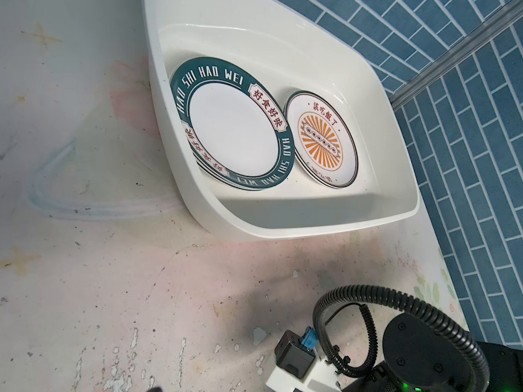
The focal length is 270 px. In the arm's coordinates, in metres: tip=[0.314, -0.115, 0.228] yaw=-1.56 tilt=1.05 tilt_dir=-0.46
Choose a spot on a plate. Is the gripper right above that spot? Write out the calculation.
Plate: pixel (233, 118)
Going straight down, the gripper lands at: (152, 374)
Gap right in the image: about 0.035 m
Gap up in the image: about 0.296 m
Image right, in the arm's axes = (cos(yaw), sin(yaw)) = (cos(-1.56), sin(-1.56)) = (0.011, -1.000)
Image up, in the arm's axes = (-sin(yaw), cos(yaw)) = (1.000, 0.011)
Move = gap right * image right + gap up * image up = 0.035 * (0.011, -1.000) + 0.296 * (1.000, 0.011) = (0.296, -0.032) m
Goal = tip + move = (0.314, -0.115) + (0.296, -0.032) = (0.610, -0.147) m
Distance to move = sqrt(0.296^2 + (-0.032)^2) = 0.298 m
Lined up (within 0.02 m)? 0.298 >= 0.02, so no
